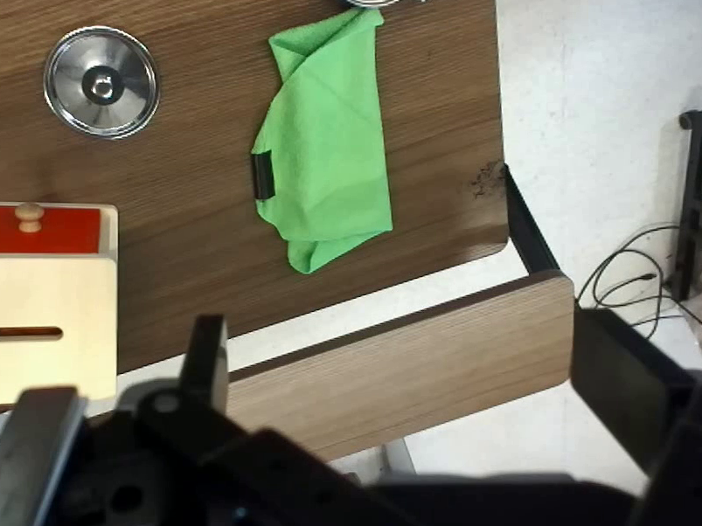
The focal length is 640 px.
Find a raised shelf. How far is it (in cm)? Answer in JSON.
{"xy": [399, 368], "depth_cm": 61.1}
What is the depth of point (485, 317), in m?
0.598
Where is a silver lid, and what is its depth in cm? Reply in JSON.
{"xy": [102, 84], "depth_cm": 56.5}
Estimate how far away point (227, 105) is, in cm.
59.1
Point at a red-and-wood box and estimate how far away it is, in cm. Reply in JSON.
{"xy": [20, 316], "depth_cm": 53.3}
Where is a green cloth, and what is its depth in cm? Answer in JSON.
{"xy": [333, 142], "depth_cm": 61.0}
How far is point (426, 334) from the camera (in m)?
0.597
